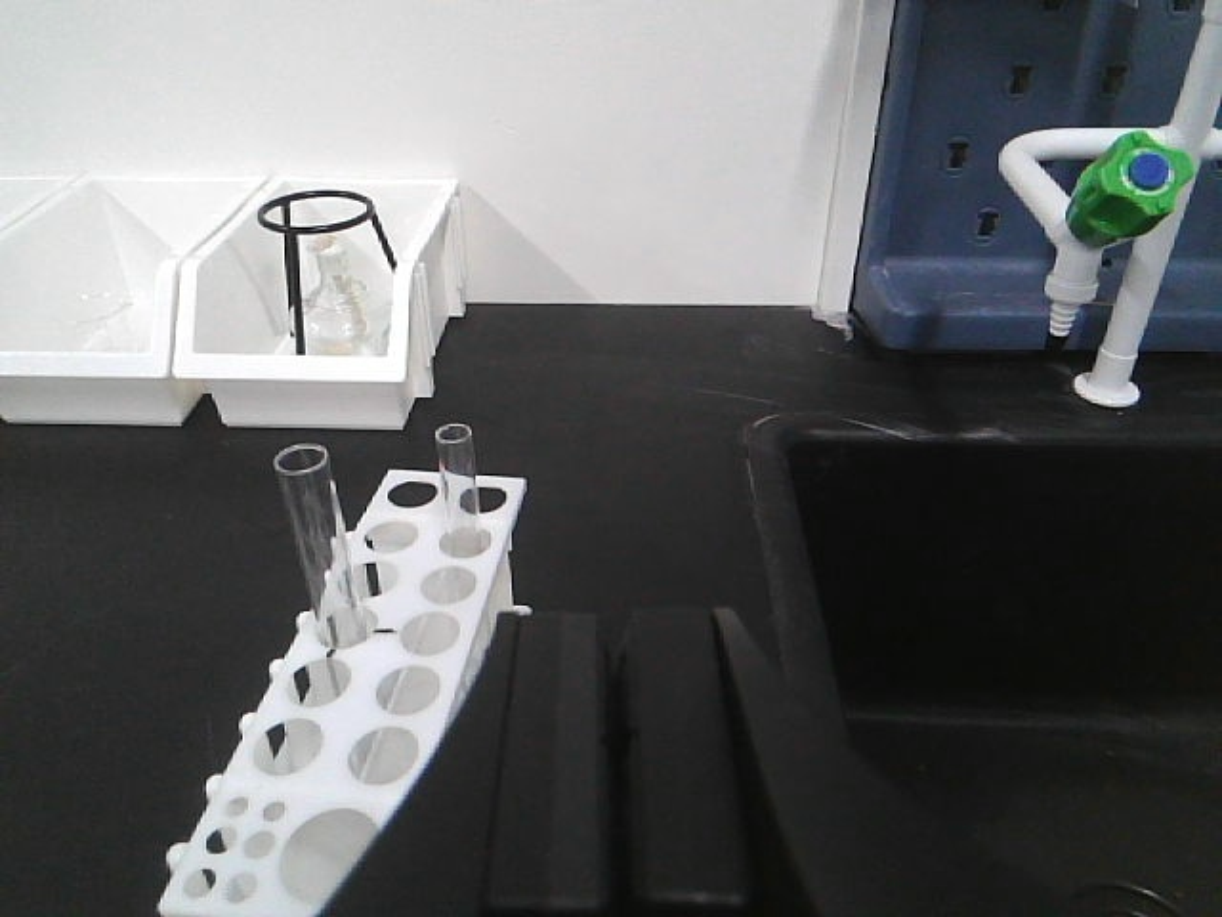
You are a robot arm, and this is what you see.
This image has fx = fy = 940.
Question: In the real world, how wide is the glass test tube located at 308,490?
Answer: 1.7 cm.

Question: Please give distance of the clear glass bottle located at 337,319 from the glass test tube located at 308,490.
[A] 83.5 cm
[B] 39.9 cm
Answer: [B]

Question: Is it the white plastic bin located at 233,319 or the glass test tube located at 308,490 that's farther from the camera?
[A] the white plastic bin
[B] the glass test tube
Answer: [A]

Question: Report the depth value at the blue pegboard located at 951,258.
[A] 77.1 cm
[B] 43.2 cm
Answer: [A]

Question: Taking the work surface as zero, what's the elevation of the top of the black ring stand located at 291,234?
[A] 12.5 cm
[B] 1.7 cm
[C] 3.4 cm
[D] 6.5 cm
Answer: [A]

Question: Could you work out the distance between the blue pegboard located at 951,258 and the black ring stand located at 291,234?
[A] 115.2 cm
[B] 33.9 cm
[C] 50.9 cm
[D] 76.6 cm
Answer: [C]

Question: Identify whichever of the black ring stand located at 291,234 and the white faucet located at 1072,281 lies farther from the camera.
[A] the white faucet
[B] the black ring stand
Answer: [B]

